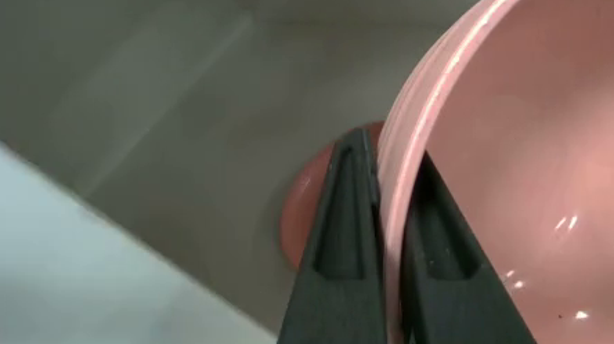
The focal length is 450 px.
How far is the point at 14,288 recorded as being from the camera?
0.403 ft

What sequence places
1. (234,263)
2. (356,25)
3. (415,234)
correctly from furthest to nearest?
(356,25)
(234,263)
(415,234)

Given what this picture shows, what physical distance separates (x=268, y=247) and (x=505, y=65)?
1.118 ft

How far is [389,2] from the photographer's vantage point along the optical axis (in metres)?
0.50

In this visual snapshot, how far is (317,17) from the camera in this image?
598 millimetres

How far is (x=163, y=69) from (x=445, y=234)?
1.987ft

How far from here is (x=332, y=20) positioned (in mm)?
584

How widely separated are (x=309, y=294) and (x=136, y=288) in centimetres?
9.3

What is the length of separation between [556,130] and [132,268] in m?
0.14

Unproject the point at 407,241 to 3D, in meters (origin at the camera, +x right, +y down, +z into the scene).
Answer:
(0.019, 0.013, 0.083)

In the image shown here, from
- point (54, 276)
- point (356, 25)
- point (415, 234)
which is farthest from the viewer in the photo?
point (356, 25)

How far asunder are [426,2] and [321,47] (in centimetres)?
17.3

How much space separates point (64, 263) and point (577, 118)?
16.5cm

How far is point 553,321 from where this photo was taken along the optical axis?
148 mm

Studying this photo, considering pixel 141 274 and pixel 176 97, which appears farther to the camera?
pixel 176 97

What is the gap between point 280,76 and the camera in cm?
59.9

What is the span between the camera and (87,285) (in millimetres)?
136

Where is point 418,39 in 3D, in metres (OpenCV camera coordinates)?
(0.129, -0.153, 0.512)

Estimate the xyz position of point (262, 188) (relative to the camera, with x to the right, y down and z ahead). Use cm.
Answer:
(-4.6, 1.8, 48.2)

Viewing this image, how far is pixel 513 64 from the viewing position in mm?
129

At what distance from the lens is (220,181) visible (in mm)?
517

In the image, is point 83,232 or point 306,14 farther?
point 306,14
